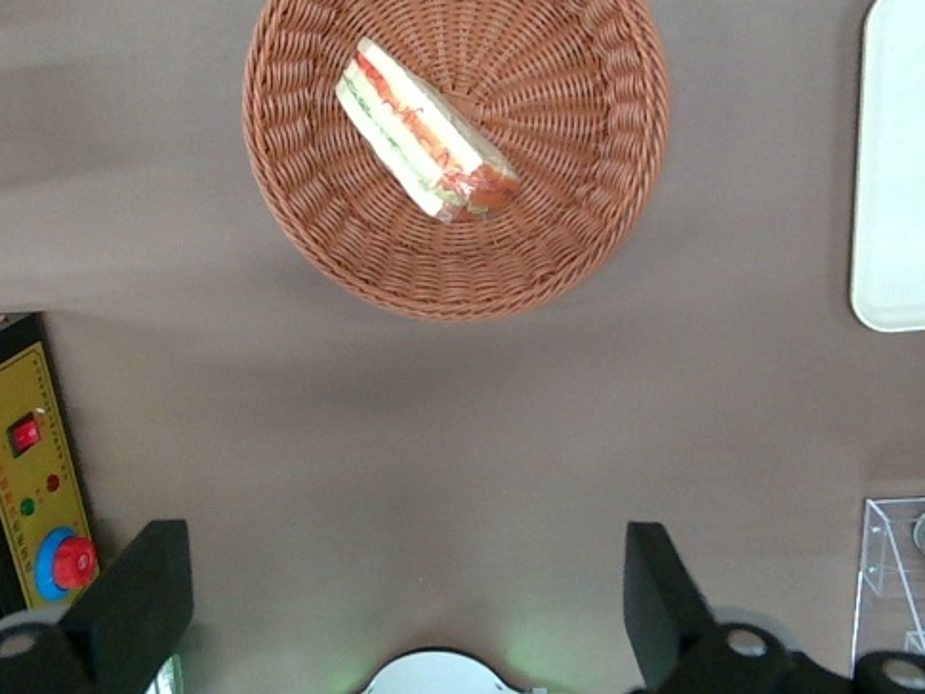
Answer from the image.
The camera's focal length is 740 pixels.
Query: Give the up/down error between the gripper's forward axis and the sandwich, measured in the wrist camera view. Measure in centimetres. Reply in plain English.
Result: Around 10.3 centimeters up, I think.
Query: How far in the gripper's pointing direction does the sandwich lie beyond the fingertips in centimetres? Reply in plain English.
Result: Still 32.3 centimeters.
